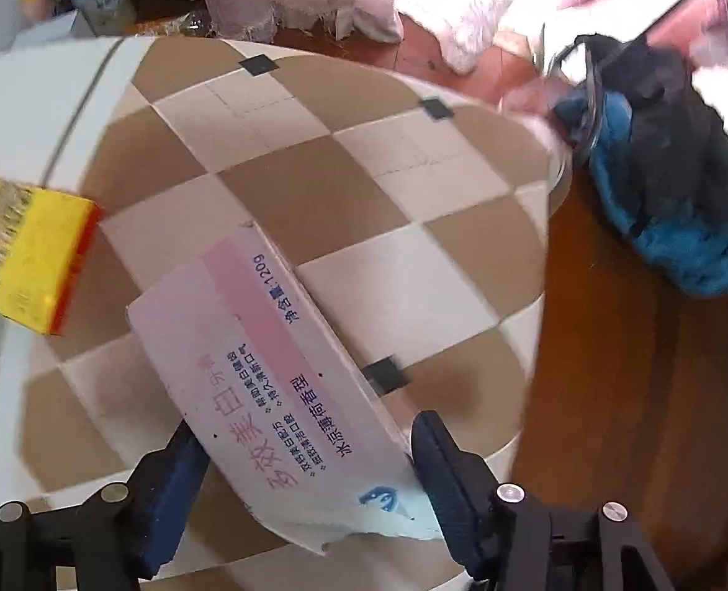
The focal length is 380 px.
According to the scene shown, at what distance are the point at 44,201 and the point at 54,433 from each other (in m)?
0.096

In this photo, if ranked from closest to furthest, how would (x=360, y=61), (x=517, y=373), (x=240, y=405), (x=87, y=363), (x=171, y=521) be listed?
(x=171, y=521), (x=240, y=405), (x=87, y=363), (x=517, y=373), (x=360, y=61)

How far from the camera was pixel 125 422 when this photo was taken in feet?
0.380

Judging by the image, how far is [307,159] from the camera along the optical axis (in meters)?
0.144

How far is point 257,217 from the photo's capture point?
0.448 ft

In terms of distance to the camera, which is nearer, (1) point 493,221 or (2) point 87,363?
(2) point 87,363

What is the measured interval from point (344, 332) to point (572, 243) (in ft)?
2.326

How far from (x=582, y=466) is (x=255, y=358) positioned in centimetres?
77.9

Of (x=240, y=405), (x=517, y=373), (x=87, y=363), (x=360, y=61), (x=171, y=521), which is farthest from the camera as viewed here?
(x=360, y=61)

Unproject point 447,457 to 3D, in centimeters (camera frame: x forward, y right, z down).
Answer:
(8.9, 2.2, 4.0)

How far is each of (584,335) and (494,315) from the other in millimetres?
645

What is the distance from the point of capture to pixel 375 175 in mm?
148

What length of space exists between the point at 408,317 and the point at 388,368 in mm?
20

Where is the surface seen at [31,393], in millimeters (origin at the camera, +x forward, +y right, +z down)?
(108, -134, 39)

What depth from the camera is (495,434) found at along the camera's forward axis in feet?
0.464

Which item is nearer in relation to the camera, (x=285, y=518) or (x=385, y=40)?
(x=285, y=518)

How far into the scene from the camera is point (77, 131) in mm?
128

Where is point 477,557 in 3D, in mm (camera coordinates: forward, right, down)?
(63, 25, 53)

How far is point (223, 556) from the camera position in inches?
4.49

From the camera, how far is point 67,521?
54 millimetres

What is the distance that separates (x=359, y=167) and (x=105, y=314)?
11.5 cm

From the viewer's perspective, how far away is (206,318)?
0.309 feet
